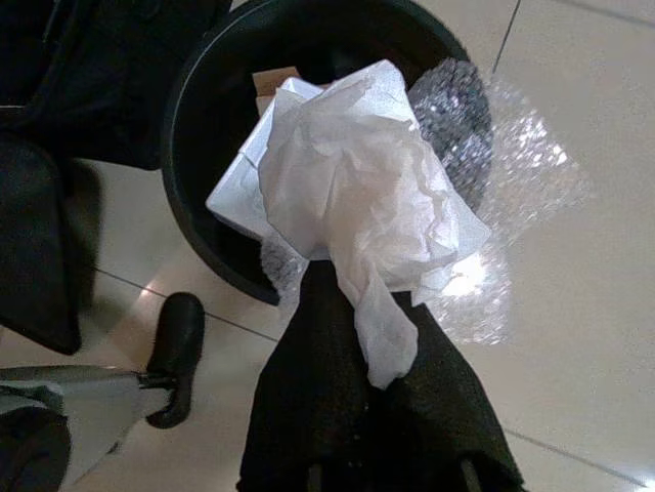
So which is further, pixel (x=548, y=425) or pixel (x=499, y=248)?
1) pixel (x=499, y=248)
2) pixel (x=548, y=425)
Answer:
2
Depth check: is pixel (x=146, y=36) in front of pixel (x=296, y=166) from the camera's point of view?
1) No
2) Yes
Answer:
1
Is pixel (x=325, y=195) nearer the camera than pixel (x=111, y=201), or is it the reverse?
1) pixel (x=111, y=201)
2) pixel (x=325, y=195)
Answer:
2
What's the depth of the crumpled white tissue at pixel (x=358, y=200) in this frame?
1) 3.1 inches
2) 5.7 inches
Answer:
1
